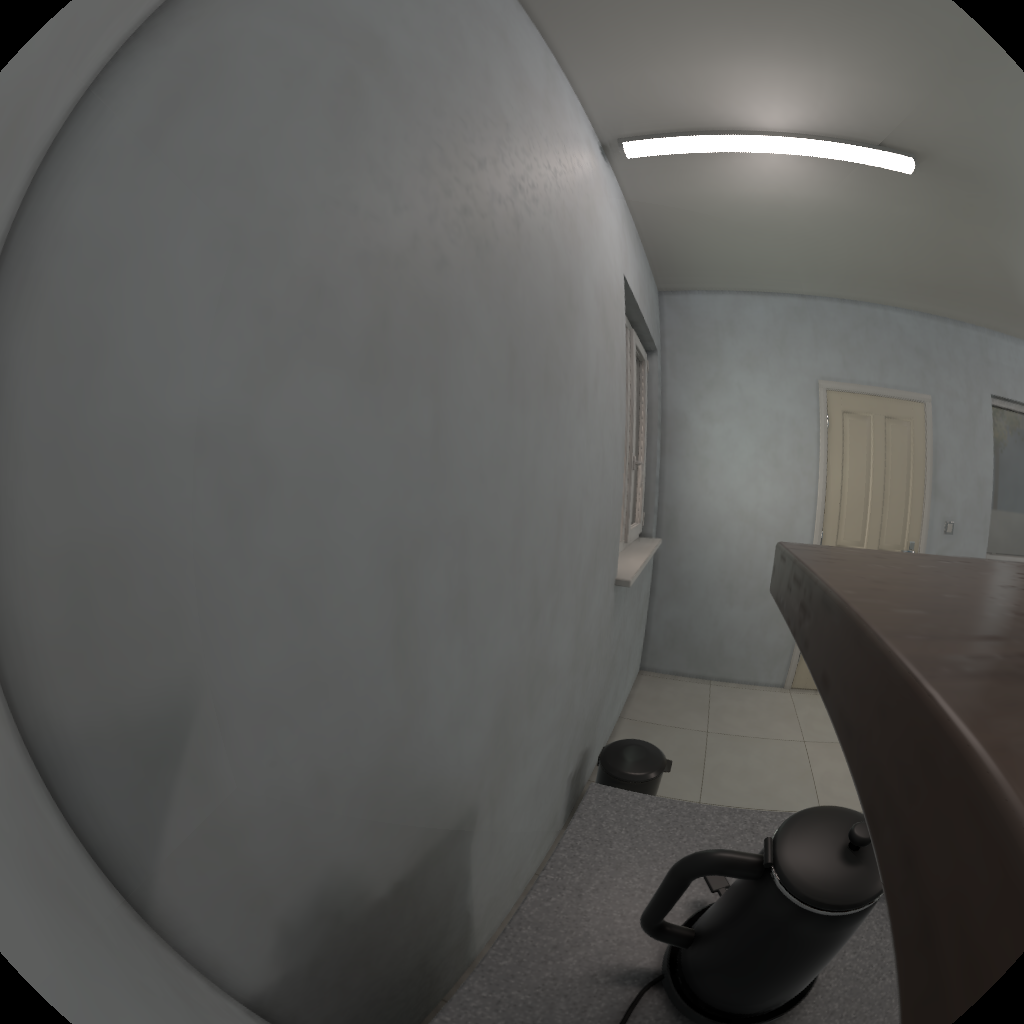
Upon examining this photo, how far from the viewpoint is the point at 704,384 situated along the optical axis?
232.3cm

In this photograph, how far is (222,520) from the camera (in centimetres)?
23.7

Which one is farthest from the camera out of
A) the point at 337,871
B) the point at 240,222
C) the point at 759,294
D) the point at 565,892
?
the point at 759,294

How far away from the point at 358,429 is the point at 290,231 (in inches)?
7.54

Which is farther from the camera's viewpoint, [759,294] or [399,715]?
[759,294]

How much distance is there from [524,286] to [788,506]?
2.310m

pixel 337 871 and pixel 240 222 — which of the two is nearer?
pixel 240 222

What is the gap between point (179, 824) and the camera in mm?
171

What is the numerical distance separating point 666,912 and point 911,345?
10.506 feet

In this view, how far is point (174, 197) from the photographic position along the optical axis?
0.482 ft

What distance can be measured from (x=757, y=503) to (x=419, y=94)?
2.580m

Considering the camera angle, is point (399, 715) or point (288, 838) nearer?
point (288, 838)

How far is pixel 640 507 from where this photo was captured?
7.600ft

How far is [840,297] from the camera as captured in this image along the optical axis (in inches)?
70.49

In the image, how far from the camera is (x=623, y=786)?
113.5cm

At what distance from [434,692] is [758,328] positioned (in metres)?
2.743

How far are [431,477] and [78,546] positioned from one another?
35.9cm

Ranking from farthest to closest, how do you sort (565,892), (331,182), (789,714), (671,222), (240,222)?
1. (789,714)
2. (671,222)
3. (565,892)
4. (331,182)
5. (240,222)

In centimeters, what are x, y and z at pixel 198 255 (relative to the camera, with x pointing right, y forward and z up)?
(-21.6, 18.1, 17.7)

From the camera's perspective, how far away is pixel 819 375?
1.960m

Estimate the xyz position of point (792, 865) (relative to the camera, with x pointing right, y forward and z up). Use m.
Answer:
(0.201, 0.161, -0.253)

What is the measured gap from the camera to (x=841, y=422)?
1.925 meters

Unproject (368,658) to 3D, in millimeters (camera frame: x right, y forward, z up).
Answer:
(-146, 378, -149)
